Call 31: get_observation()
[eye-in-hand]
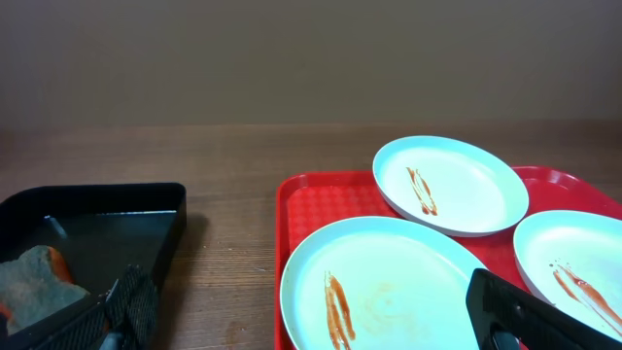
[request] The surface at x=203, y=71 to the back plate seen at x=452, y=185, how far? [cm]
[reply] 43.5cm.
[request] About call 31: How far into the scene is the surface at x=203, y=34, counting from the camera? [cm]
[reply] 50.8cm.
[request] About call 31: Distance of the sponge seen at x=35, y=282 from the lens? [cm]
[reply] 24.9cm.
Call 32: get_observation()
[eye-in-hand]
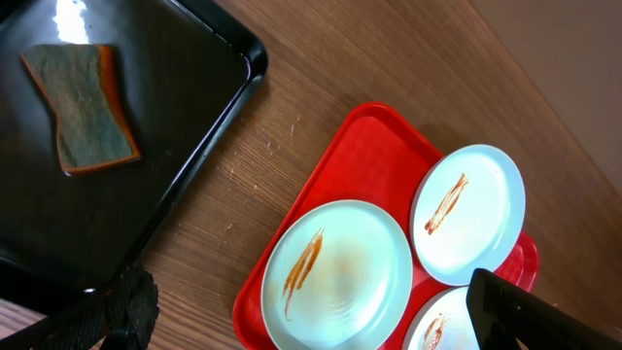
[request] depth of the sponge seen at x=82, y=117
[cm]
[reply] 23.2cm.
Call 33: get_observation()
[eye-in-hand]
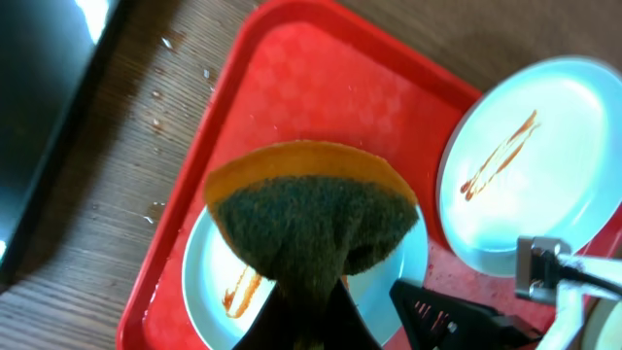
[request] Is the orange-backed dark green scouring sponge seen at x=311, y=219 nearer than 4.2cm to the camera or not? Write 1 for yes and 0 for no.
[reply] 0
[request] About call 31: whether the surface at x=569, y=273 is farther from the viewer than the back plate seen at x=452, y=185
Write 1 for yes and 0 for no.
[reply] 0
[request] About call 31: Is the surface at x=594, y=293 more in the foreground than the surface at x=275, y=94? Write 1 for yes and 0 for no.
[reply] 1
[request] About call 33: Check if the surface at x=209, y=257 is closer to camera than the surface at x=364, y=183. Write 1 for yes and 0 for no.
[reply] 0
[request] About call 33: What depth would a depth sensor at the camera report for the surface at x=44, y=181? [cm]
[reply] 19.4cm.
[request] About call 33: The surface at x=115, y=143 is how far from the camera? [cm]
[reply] 20.5cm.
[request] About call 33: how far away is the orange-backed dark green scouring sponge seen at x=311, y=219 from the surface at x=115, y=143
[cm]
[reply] 18.5cm.
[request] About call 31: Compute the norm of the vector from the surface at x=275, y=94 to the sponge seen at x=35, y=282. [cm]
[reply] 42.8cm.
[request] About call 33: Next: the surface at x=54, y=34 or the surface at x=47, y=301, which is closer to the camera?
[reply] The surface at x=54, y=34.
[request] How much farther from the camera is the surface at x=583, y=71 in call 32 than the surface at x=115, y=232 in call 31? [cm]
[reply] 9.0cm.
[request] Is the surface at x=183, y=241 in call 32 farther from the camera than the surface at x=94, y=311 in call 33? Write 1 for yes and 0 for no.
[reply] 1
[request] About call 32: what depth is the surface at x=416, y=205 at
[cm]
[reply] 37.7cm.
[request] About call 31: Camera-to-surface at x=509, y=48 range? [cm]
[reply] 56.2cm.
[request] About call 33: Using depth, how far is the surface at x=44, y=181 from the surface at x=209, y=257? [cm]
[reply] 11.3cm.
